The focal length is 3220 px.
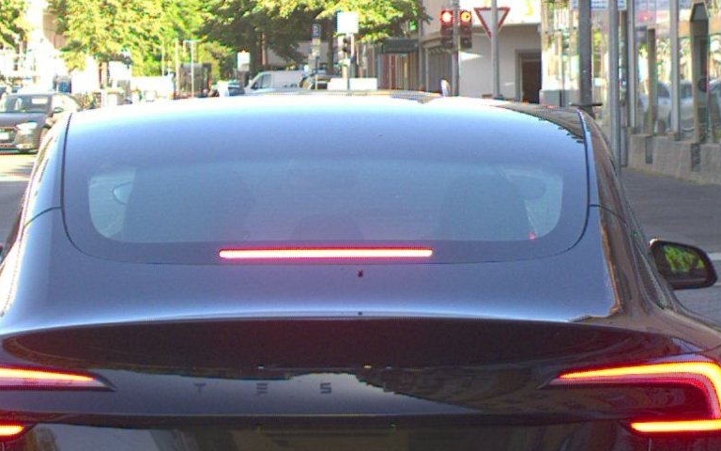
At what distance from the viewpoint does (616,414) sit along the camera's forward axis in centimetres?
584

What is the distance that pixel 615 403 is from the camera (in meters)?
5.87

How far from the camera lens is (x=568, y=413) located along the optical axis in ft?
19.2

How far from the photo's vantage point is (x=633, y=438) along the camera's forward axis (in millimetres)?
5741

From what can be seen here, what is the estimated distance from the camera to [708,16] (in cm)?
4871
